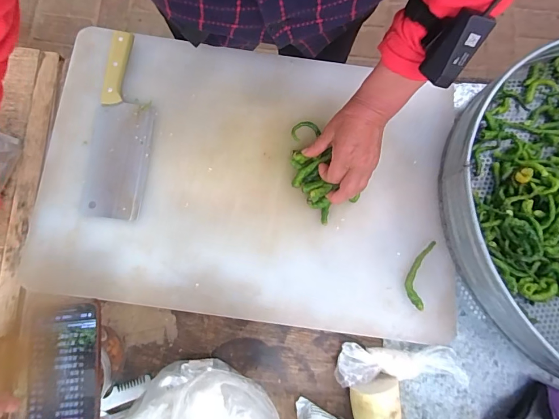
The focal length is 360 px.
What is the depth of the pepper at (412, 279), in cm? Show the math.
Opposite edges: (432, 241), (419, 311)
True size ≈ 9.9 cm
Size in the image = √((432 − 419)² + (311 − 241)²) = 71 px
Depth = focal length × true size ÷ size in the image = 360 × 9.9 ÷ 71 = 50.2 cm
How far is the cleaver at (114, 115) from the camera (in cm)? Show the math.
Opposite edges: (132, 34), (102, 219)
True size ≈ 27.3 cm
Size in the image = √((132 − 102)² + (219 − 34)²) = 187 px
Depth = focal length × true size ÷ size in the image = 360 × 27.3 ÷ 187 = 52.6 cm
